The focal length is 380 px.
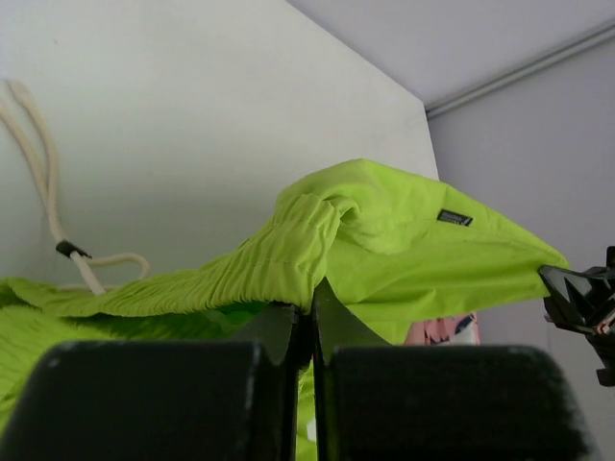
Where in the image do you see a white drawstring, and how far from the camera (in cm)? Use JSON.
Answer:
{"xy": [43, 192], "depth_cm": 27.0}

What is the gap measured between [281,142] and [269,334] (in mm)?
423

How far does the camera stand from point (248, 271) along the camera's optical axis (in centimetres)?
12.2

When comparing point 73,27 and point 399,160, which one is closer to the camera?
point 73,27

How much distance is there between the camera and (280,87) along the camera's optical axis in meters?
0.508

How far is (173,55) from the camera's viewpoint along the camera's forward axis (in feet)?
1.266

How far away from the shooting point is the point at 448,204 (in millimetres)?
318

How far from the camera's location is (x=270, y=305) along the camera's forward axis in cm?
10.7

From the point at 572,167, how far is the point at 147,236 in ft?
2.754

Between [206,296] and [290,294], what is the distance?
1.56 inches

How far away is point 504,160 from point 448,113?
0.195 meters

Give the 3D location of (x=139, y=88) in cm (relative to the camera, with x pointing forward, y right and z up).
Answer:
(34.8, -16.0, 13.5)

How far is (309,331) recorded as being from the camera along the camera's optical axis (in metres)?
0.088

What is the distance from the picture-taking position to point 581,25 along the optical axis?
0.746 meters

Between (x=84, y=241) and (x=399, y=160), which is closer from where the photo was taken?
(x=84, y=241)

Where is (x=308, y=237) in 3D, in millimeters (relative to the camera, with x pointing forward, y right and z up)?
(123, -1, -1)

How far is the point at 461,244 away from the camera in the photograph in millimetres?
344

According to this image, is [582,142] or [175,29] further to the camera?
[582,142]
